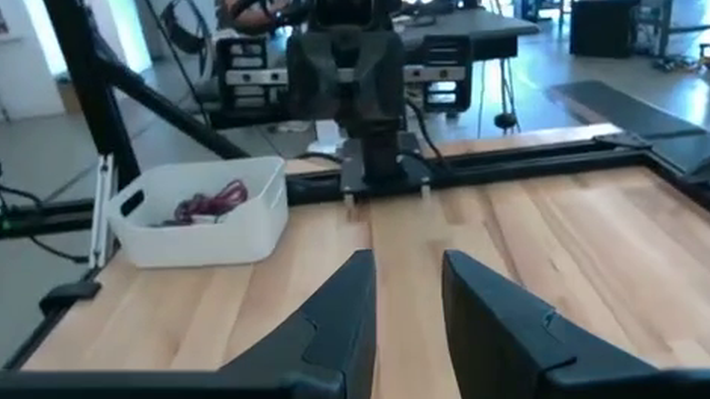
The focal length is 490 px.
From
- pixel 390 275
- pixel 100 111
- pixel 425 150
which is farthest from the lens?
pixel 425 150

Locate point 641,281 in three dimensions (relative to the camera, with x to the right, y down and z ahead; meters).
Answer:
(0.271, 0.078, 0.451)

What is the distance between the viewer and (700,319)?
1.310ft

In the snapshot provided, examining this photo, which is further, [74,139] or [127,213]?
[74,139]

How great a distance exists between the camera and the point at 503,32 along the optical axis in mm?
982

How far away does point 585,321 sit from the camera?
16.38 inches

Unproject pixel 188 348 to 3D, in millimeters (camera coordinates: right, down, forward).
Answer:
(-153, 136, 454)

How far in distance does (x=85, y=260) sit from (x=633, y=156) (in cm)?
74.2

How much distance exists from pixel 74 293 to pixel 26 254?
231.6 centimetres

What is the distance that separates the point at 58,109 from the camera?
4.82 m

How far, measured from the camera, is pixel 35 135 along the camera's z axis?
14.449 ft

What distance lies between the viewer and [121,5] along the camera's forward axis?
476.4 centimetres

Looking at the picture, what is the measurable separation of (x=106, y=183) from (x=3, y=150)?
4307 mm

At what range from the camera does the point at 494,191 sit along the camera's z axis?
0.66m

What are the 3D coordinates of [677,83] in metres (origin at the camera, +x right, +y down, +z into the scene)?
(2.459, -0.880, 3.581)

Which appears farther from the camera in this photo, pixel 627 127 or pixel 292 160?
pixel 627 127

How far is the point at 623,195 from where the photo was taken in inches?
23.61

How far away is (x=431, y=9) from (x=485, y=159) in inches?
30.23

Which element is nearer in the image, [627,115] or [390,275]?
[390,275]

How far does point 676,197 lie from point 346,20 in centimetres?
47.0

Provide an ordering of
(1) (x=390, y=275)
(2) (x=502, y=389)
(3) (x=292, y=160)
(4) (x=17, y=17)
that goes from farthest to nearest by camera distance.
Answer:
1. (4) (x=17, y=17)
2. (3) (x=292, y=160)
3. (1) (x=390, y=275)
4. (2) (x=502, y=389)

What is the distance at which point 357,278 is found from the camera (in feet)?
0.29

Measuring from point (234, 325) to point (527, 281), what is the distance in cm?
28.8
